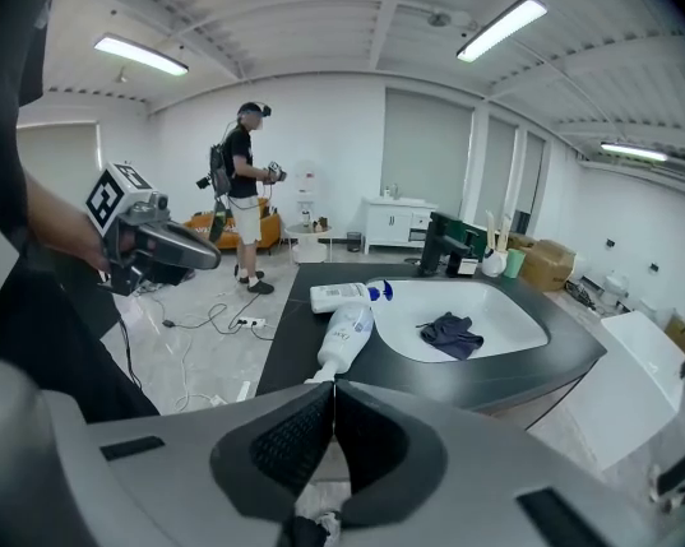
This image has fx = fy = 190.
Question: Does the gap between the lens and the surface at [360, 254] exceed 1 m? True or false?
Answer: true

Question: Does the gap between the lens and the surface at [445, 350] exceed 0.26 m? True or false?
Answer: true

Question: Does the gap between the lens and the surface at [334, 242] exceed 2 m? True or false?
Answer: true

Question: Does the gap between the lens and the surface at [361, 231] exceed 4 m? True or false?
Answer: false

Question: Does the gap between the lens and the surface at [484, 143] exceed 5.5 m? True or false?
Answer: false

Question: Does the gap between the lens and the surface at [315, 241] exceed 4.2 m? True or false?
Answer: false

